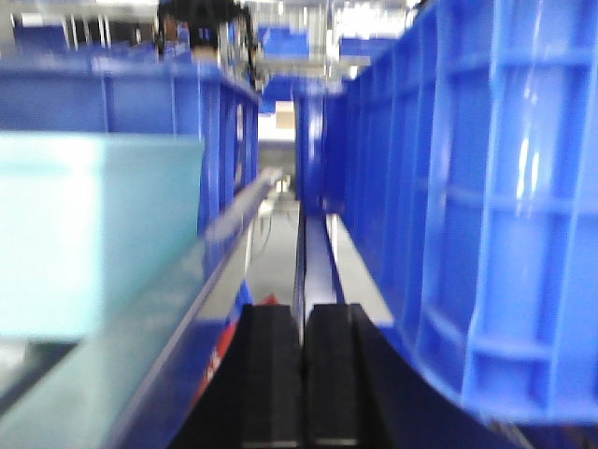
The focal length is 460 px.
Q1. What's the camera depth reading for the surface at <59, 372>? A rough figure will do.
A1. 19 cm

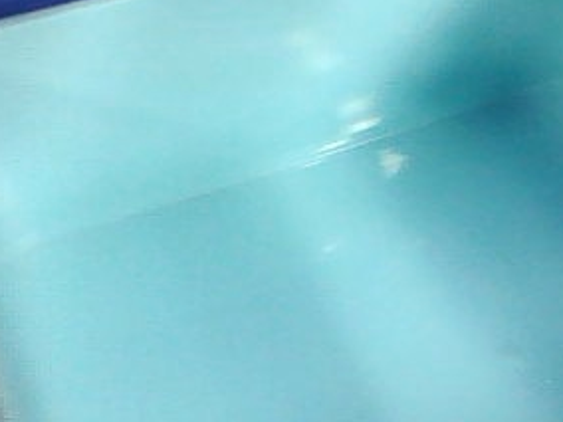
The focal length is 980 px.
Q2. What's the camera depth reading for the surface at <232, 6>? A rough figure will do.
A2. 34 cm

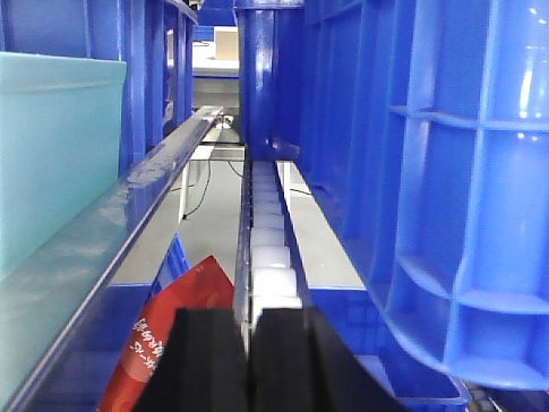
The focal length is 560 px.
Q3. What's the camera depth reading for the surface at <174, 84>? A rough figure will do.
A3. 68 cm

